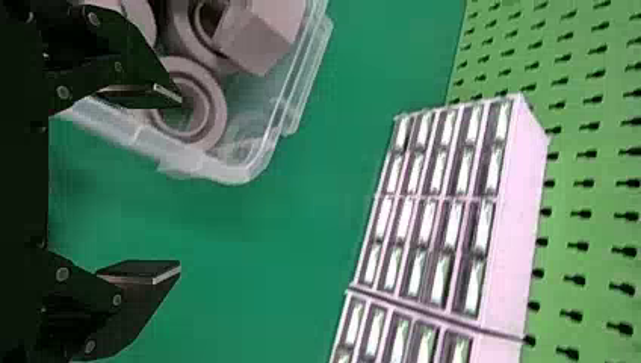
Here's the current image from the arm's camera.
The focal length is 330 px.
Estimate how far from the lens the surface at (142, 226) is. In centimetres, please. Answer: Approximately 35.0 cm
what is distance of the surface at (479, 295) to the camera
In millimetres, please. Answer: Approximately 402 mm
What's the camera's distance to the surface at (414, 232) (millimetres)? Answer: Approximately 503 mm
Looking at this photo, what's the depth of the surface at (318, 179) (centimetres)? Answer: Approximately 51.3 cm
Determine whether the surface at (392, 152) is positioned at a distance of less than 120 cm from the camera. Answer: Yes
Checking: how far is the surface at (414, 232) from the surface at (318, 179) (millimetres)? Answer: Approximately 170 mm
